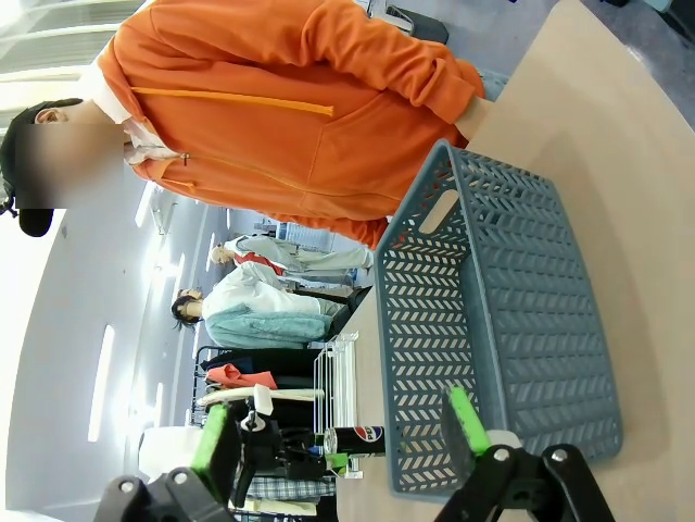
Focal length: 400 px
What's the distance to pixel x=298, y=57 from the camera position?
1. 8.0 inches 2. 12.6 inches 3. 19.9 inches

3

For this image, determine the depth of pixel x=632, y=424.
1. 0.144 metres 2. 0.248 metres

2

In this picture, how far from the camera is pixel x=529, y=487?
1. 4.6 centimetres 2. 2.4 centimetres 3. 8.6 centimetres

3

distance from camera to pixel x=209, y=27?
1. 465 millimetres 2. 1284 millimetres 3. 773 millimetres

1

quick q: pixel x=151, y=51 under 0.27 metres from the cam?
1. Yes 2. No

2

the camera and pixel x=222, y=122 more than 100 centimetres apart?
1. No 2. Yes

1

